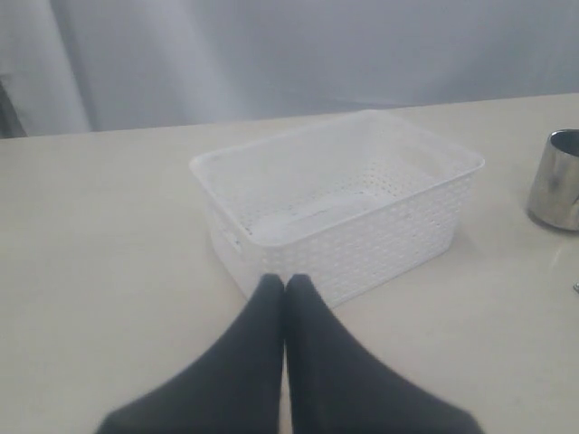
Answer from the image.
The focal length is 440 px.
[request] Now determine: the spot at <236, 397> or the steel cup at <556, 179>, which is farther from the camera?
[reply] the steel cup at <556, 179>
[request] Estimate the real-world distance between the steel cup at <556, 179> and the white lattice basket at <339, 193>. Give it in centimeters.
[reply] 21.7cm
[request] The spot at <169, 255> to the spot at <336, 216>, how far? Give it in centimeters.
[reply] 18.0cm
[request] Give the 3D distance separating the spot at <23, 357> and the spot at <336, 105>. Give it in centimeters.
[reply] 66.3cm
[request] What's the depth of the white lattice basket at <339, 193> in this frame? Give it in centimeters.
[reply] 52.1cm
[request] How far is the spot at <336, 216> from me, looking through this camera? Give it in centimeters.
[reply] 48.6cm
